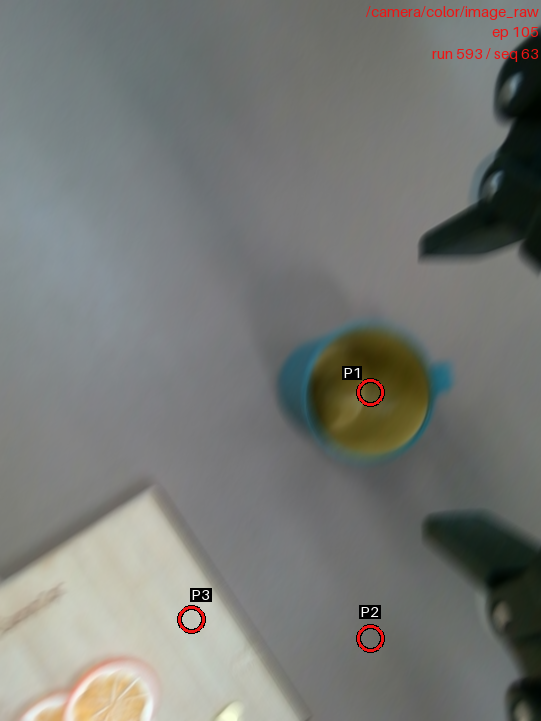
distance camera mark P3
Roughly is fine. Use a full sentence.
From the viewpoint of this photo, mark P3 is 311 millimetres away.
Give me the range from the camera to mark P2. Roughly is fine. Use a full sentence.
Looking through the camera, mark P2 is about 347 millimetres away.
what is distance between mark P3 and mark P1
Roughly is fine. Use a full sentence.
Measured in 3D, the distance from mark P3 to mark P1 is 212 millimetres.
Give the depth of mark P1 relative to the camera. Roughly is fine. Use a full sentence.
The picture puts mark P1 at a depth of 340 millimetres.
